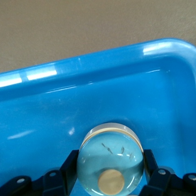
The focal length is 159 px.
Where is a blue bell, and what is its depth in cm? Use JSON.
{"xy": [110, 158], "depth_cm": 12.0}
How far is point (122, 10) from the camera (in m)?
0.15
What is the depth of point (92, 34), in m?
0.15
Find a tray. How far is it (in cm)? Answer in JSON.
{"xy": [182, 93], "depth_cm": 14.6}
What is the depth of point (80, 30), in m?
0.15
